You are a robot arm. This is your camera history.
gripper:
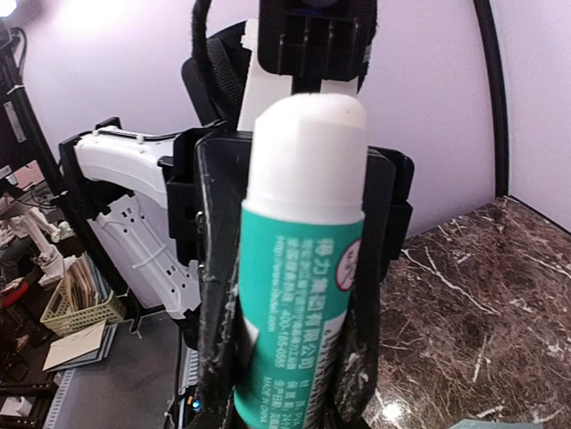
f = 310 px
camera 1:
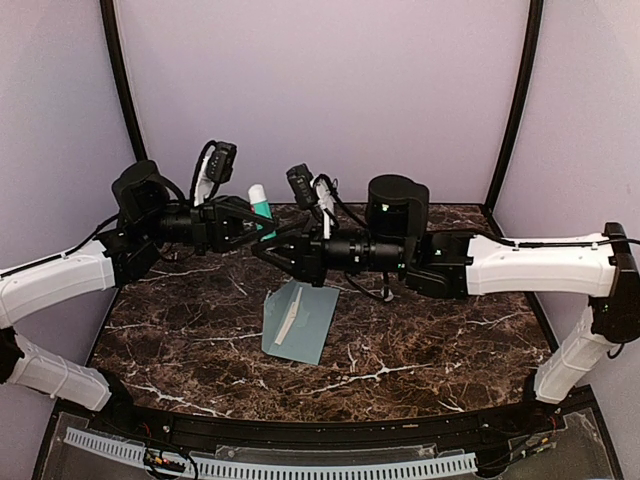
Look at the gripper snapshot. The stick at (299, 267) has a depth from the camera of 2 inches.
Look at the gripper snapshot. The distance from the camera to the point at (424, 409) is 13 inches.
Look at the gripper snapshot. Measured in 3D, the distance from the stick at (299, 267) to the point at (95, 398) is 27 inches.
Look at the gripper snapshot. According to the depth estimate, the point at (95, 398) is 19 inches from the camera.
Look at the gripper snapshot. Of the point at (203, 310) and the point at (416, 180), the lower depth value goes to the point at (203, 310).
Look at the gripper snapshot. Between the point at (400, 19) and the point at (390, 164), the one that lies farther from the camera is the point at (400, 19).
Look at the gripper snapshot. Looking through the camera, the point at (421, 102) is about 22 inches away.
